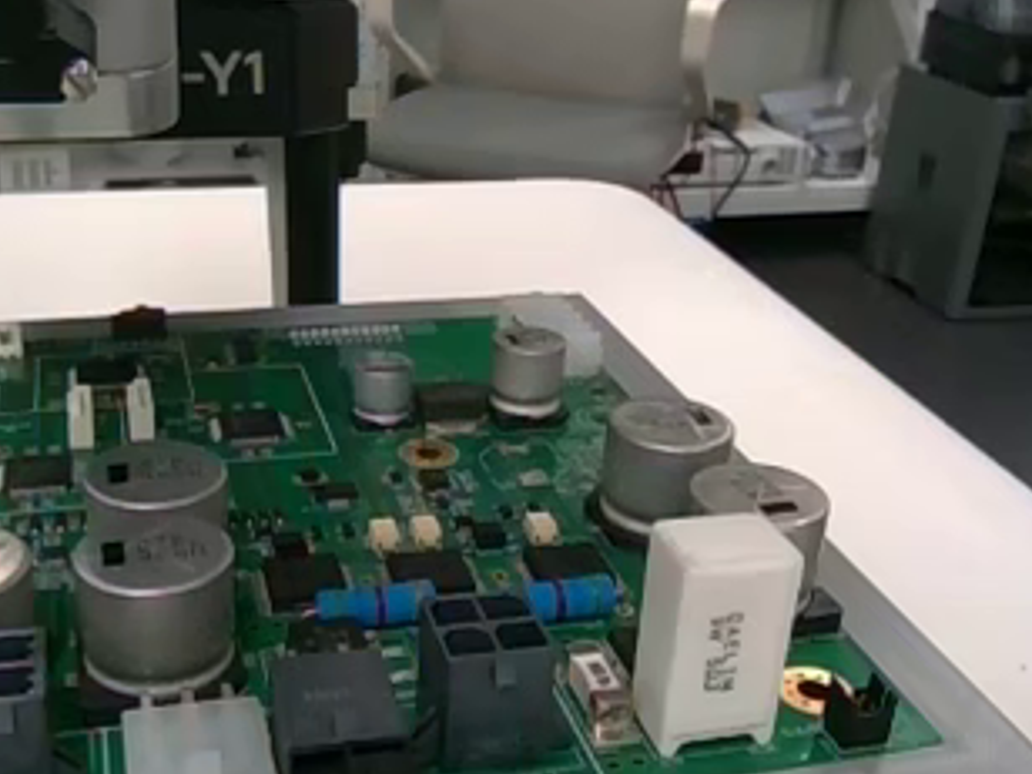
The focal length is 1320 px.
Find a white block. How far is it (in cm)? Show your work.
Position in the image: (722, 618)
Edges: (698, 743), (731, 515)
Size in pixels = √((731 - 698)² + (743 - 515)²) = 230 px
Actual size ≈ 2.5 cm
Depth = focal length · actual size / size in pixels = 1320 · 2.5 / 230 = 14.3 cm
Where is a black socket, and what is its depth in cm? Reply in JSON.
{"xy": [346, 695], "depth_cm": 13.5}
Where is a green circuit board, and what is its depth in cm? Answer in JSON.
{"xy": [430, 500], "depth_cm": 19.7}
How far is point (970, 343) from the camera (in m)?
2.545
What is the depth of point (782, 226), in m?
3.055
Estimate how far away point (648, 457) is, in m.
0.184
